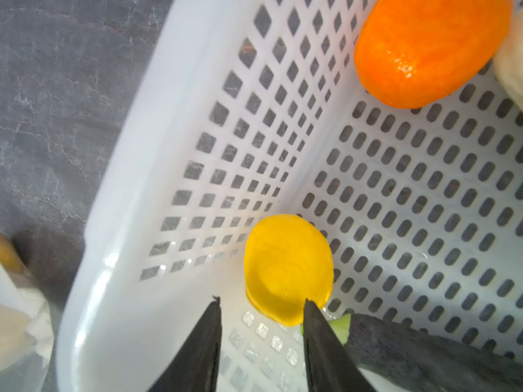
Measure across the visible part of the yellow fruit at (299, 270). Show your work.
Actual size ≈ 4.5 cm
Edges: (244, 270), (333, 270)
Apparent size = 333 − 244 = 89 px
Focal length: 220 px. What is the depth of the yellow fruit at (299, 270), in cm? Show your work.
Distance = focal length × actual size / apparent size = 220 × 4.5 / 89 = 11.1 cm
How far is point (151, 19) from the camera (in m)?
0.192
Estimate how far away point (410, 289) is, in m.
0.138
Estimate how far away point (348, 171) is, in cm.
14.2
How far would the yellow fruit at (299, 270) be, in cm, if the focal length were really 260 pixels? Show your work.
Distance = focal length × actual size / apparent size = 260 × 4.5 / 89 = 13.1 cm
